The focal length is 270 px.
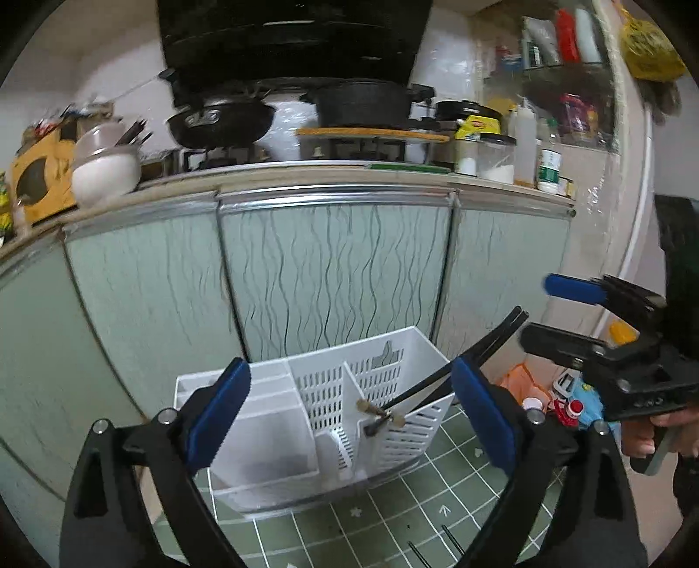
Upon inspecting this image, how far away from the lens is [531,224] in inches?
21.24

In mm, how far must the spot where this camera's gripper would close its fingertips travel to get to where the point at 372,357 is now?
146

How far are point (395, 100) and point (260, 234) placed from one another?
507mm

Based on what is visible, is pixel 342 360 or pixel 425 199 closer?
pixel 342 360

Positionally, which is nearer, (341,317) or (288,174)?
(288,174)

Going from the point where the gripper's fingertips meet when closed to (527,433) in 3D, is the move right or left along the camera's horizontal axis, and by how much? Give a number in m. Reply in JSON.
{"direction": "right", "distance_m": 0.055}

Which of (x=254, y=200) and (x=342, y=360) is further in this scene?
(x=254, y=200)

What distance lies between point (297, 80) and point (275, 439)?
1045 mm

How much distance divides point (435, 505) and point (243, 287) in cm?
49.2

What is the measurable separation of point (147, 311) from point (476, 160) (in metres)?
0.866

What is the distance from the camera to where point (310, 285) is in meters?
0.528

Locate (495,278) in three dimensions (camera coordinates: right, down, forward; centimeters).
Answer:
(35.3, -2.8, 58.5)

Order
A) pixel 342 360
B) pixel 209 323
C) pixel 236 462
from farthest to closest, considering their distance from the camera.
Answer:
1. pixel 209 323
2. pixel 342 360
3. pixel 236 462

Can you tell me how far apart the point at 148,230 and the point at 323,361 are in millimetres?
441

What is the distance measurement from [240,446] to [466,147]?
29.55 inches

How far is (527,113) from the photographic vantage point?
0.479 meters

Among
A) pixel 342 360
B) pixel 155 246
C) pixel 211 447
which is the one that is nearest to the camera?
pixel 211 447

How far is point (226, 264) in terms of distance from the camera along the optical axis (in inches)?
18.64

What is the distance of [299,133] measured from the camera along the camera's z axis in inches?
21.29

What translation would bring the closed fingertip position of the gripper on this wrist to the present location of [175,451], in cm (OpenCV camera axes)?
(-4.8, 1.0, -7.8)

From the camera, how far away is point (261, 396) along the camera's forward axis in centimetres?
18.9

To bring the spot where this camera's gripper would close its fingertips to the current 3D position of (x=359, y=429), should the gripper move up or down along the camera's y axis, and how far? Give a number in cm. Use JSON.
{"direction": "down", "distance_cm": 7.4}

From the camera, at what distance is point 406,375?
0.964 ft

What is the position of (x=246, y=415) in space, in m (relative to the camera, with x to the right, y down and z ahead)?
(-0.075, 0.091, 0.170)

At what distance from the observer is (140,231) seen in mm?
402

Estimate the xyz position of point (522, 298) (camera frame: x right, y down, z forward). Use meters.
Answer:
(0.482, 0.023, 0.641)

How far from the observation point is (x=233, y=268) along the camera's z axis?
480 mm
